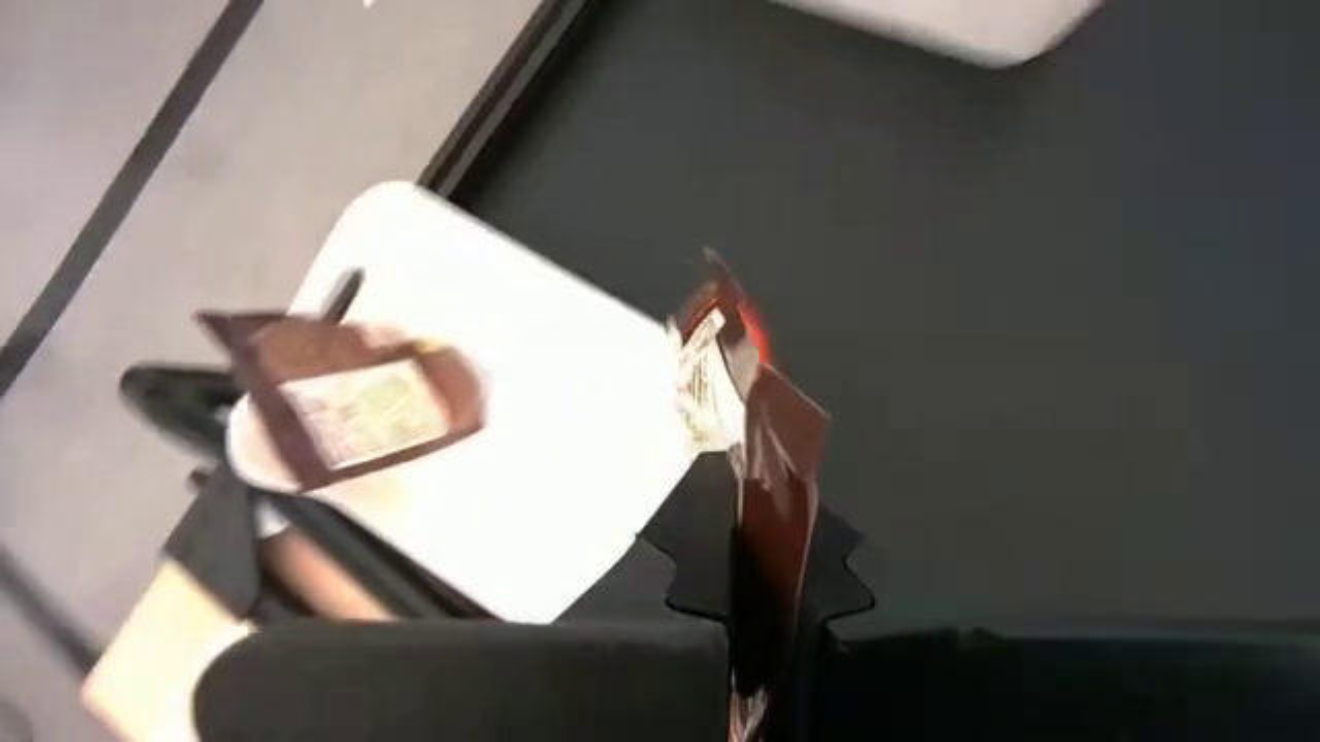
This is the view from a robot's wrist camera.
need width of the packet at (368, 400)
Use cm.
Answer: 9.8 centimetres
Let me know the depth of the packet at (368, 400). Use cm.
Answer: 26.8 centimetres
